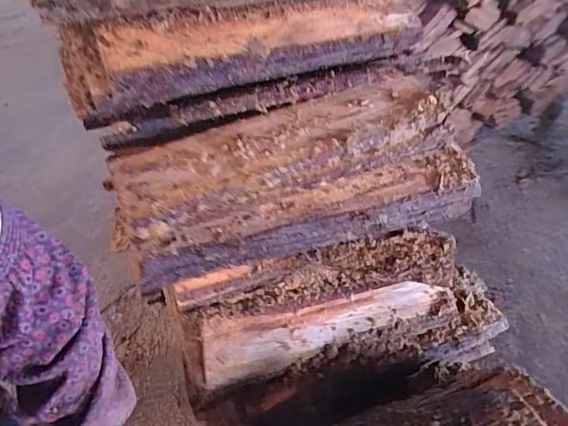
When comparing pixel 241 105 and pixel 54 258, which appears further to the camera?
pixel 241 105

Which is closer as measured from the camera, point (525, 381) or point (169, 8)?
point (169, 8)

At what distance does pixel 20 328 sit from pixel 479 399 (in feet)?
1.879

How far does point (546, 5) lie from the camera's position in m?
1.630

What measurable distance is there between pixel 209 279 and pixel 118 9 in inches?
16.52

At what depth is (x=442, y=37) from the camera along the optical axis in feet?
4.009

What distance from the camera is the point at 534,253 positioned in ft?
5.296

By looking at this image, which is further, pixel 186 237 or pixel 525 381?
pixel 525 381

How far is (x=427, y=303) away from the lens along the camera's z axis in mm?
777

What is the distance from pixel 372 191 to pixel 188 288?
1.113 feet

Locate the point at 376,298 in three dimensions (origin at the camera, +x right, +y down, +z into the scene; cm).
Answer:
(16.7, 15.4, 76.2)

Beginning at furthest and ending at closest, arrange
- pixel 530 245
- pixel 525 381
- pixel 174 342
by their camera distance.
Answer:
pixel 530 245 → pixel 174 342 → pixel 525 381

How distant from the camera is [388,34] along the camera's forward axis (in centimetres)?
66.4

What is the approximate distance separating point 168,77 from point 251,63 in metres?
0.113

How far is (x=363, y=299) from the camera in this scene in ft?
2.488

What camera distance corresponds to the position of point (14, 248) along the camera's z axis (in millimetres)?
328

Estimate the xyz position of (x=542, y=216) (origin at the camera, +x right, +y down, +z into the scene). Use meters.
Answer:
(1.072, 0.016, 1.755)

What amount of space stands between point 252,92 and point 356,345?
1.492 ft

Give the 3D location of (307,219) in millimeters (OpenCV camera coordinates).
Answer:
(33, 9, 595)

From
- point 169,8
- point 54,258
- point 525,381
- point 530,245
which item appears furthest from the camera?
point 530,245

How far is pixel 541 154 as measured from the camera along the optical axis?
201.6 centimetres

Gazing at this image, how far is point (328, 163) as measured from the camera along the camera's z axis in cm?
57.8

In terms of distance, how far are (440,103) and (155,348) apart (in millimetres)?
1113
